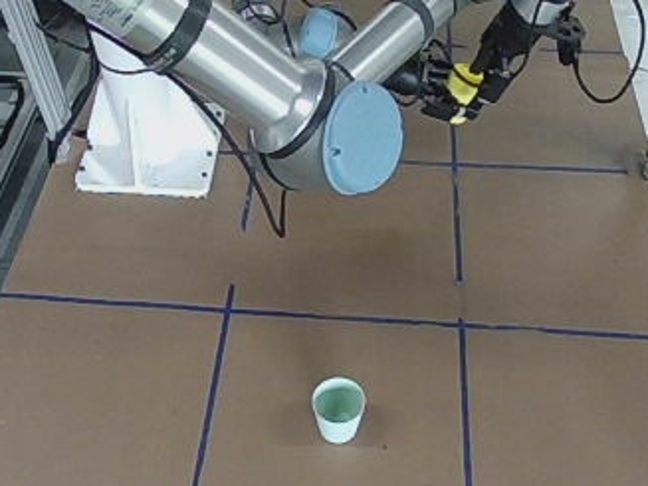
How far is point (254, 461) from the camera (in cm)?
109.0
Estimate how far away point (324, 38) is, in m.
1.191
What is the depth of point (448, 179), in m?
1.448
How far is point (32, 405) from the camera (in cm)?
114.8
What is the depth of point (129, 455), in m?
1.098
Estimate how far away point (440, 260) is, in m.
1.319
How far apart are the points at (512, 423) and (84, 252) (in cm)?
80.7
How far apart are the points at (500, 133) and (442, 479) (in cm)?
79.3
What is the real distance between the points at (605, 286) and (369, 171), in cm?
67.3
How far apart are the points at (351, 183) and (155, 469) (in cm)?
54.8
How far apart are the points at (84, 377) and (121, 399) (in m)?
0.079
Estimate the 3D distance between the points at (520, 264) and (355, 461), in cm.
49.0
